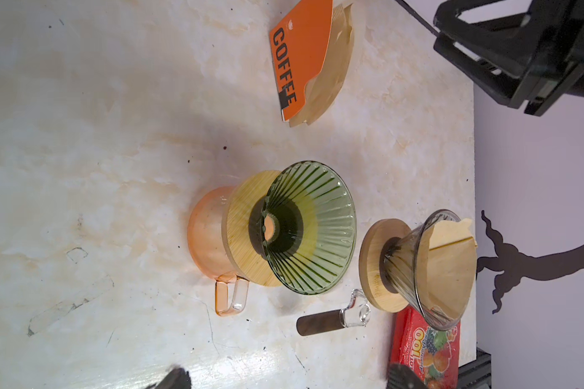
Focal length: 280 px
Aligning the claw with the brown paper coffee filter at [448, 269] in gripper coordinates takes 173 mm to the right and 86 mm down.
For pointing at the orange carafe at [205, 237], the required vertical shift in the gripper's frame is down.
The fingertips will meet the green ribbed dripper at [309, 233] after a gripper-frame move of 24 mm to the right, 39 mm down and 175 mm forward.
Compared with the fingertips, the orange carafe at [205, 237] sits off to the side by 82 mm to the left.
